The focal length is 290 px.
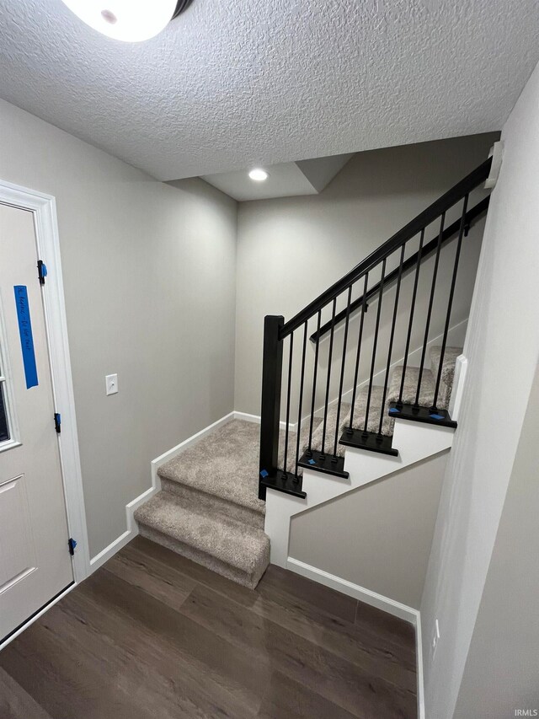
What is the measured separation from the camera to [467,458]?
108 centimetres

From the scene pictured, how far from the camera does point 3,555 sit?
1.38m

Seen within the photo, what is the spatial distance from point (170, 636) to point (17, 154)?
2.39 m

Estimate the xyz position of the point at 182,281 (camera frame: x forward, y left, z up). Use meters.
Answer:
(2.21, 0.68, 0.60)

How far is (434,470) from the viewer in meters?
1.45

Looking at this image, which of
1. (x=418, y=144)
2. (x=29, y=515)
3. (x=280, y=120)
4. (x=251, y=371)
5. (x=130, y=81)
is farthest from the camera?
(x=251, y=371)

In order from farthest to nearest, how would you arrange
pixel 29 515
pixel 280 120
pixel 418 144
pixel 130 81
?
pixel 418 144
pixel 29 515
pixel 280 120
pixel 130 81

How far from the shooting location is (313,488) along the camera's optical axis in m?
1.69

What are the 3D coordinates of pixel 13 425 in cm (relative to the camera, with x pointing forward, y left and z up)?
(135, 121, -31)

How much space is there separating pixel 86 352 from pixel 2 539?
3.17ft

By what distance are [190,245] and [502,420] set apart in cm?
220

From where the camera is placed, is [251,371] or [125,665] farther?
[251,371]

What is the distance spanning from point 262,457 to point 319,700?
3.58 feet

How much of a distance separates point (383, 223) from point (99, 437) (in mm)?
2567

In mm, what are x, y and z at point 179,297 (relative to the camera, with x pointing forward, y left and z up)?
(2211, 696, 477)

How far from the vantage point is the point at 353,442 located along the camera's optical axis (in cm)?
153

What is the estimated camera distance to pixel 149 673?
1.32 meters

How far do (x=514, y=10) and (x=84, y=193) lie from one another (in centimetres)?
177

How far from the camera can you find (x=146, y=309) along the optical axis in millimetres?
1947

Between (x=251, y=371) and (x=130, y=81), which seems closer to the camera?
(x=130, y=81)

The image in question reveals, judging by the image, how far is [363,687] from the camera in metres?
1.31

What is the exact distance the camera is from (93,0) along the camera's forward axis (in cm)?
68
